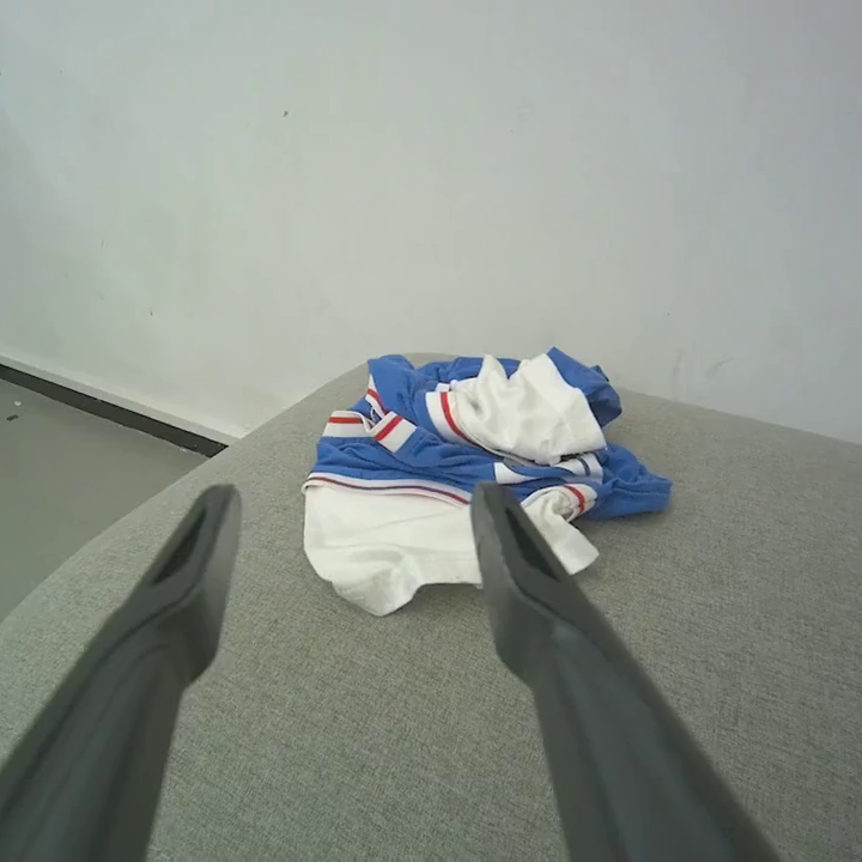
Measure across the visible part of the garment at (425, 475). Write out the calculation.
Physical size ≈ 17.3 cm
Edges: (305, 502), (602, 437)
Apparent size = √((602 − 305)² + (502 − 437)²) = 304 px
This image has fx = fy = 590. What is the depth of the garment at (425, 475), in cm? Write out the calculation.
Distance = focal length × physical size ÷ apparent size = 590 × 17.3 ÷ 304 = 33.6 cm
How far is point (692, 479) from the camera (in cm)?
36.7
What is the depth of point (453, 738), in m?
0.233
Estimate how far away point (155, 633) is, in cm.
6.9
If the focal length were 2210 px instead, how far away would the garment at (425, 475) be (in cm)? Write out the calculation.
Distance = focal length × physical size ÷ apparent size = 2210 × 17.3 ÷ 304 = 125.8 cm
